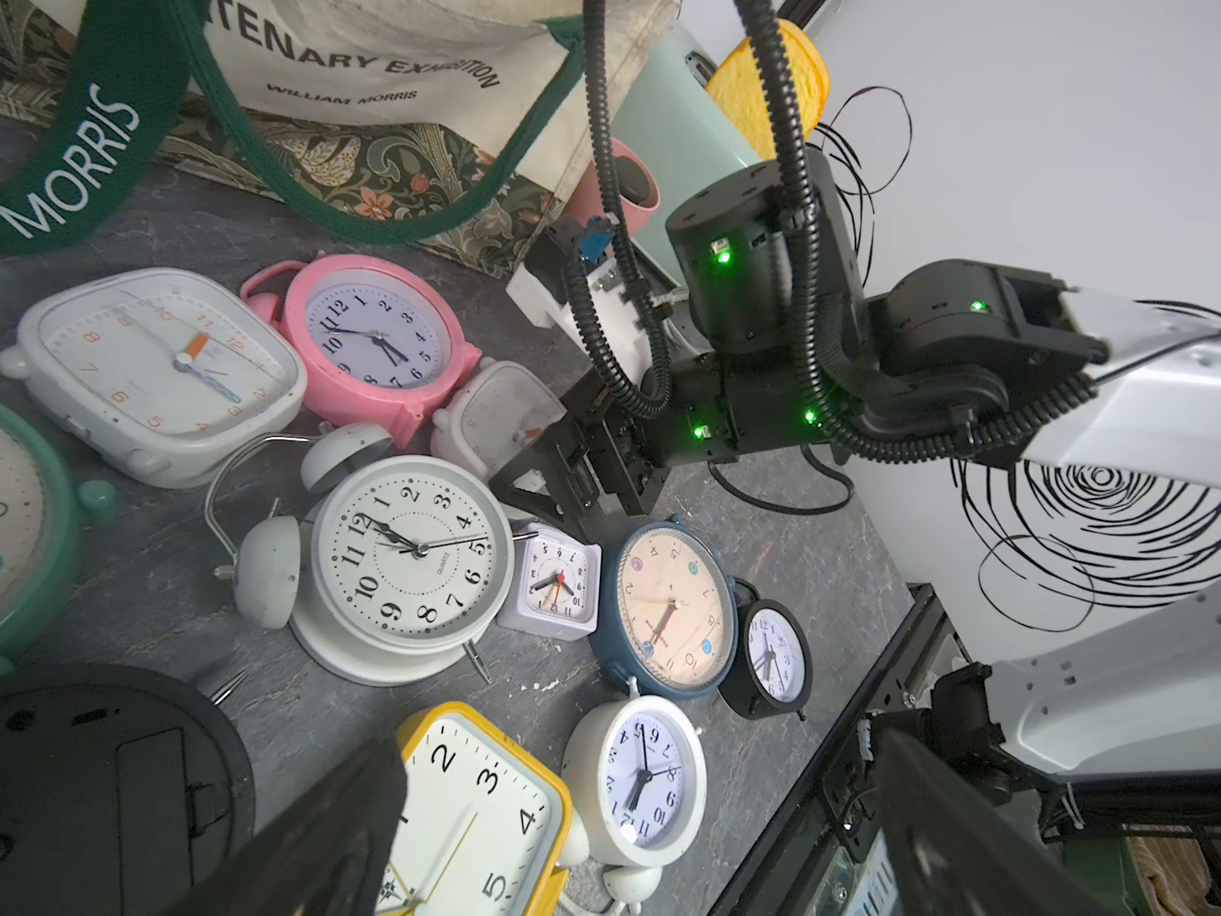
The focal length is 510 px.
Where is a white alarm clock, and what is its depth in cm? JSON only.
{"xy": [145, 357], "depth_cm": 24.4}
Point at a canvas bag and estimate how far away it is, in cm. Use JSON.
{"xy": [221, 40], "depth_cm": 23.2}
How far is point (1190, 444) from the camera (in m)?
0.204
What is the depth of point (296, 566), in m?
0.231
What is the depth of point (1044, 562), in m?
0.639
